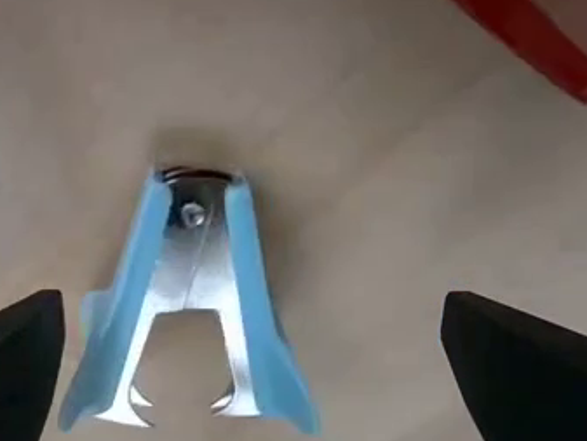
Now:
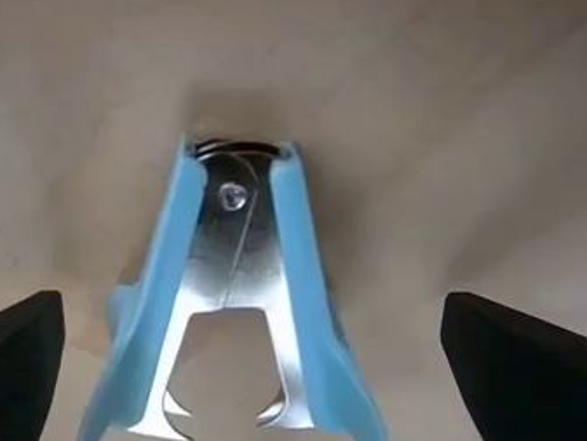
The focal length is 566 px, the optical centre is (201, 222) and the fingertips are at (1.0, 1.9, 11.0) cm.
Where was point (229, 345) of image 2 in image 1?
[187, 341]
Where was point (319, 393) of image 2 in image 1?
[264, 384]
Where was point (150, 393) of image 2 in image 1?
[119, 383]
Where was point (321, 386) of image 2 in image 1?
[265, 378]
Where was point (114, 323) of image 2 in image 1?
[88, 323]
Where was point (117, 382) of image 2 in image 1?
[91, 374]
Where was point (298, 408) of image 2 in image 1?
[246, 398]
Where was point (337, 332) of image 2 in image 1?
[278, 331]
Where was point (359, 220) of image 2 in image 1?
[300, 236]
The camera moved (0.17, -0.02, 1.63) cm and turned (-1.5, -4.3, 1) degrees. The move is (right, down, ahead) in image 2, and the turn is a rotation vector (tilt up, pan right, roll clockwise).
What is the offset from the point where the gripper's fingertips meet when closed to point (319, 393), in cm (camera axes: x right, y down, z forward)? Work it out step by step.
Same point in image 1: (264, 384)
Lens distortion: small
With the camera's turn undone = (264, 384) rotated by (1.5, 4.3, -1) degrees = (310, 368)
Parallax in y = 368 - 393 = -25 px
Pixels from centre = 368 - 222 = 146 px
Depth = (focal length * move down - pixels from centre * move ahead) / parallax = (566 * (-0.02) - 146 * 1.63) / (-25) = (-11.32 - 237.98) / (-25) = -249.3 / (-25) = 10.0 cm
Right of the camera = (x - centre x) * depth / focal length = (319 - 201) * 10.0 / 566 = 2.1 cm
Down from the camera = (y - centre y) * depth / focal length = (393 - 222) * 10.0 / 566 = 3.0 cm
From the fingertips = (right, down, depth) - fingertips = (2.1, 3.0, 10.0) - (1.0, 1.9, 11.0) = (1.1, 1.1, -1.0) cm
Is that point where the fingertips would close? yes
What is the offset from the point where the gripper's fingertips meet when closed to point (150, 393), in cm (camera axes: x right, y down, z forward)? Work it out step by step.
Same point in image 1: (119, 383)
Lens distortion: small
With the camera's turn undone = (119, 383) rotated by (1.5, 4.3, -1) degrees = (165, 367)
Parallax in y = 367 - 393 = -26 px
Pixels from centre = 367 - 222 = 145 px
Depth = (focal length * move down - pixels from centre * move ahead) / parallax = (566 * (-0.02) - 145 * 1.63) / (-26) = (-11.32 - 236.35) / (-26) = -247.67 / (-26) = 9.5 cm
Right of the camera = (x - centre x) * depth / focal length = (150 - 201) * 9.5 / 566 = -0.9 cm
Down from the camera = (y - centre y) * depth / focal length = (393 - 222) * 9.5 / 566 = 2.9 cm
From the fingertips = (right, down, depth) - fingertips = (-0.9, 2.9, 9.5) - (1.0, 1.9, 11.0) = (-1.9, 1.0, -1.5) cm
Is that point where the fingertips would close? yes
